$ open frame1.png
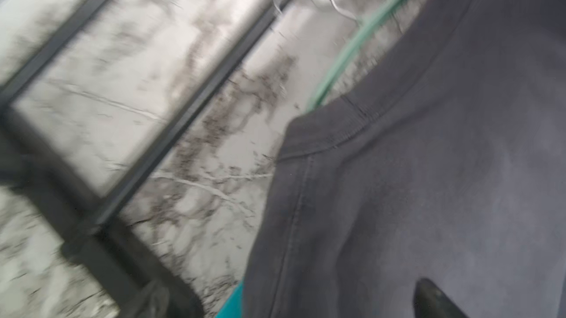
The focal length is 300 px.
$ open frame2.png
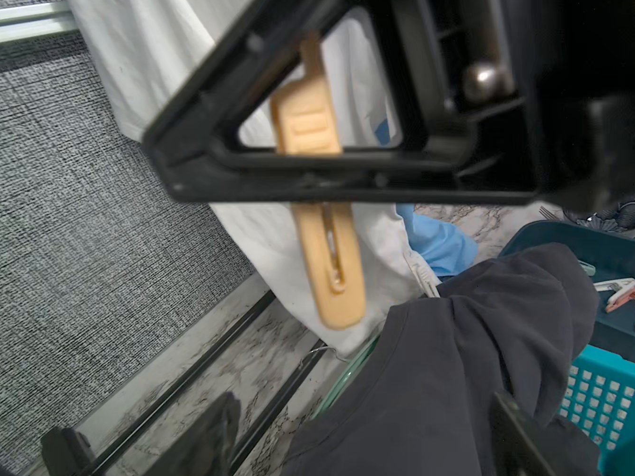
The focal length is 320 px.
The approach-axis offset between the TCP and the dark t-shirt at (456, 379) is 13.9 cm.
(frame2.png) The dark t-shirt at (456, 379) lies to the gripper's right.
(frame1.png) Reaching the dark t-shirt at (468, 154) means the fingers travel 9.2 cm right, 1.1 cm up and 6.2 cm forward.
